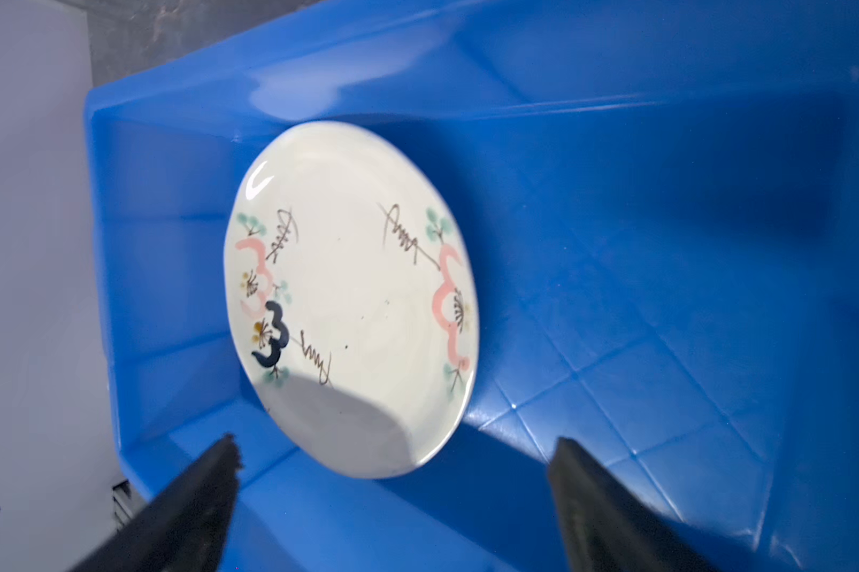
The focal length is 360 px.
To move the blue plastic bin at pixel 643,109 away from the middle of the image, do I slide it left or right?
Right.
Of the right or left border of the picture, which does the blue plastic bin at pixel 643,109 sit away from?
Left.
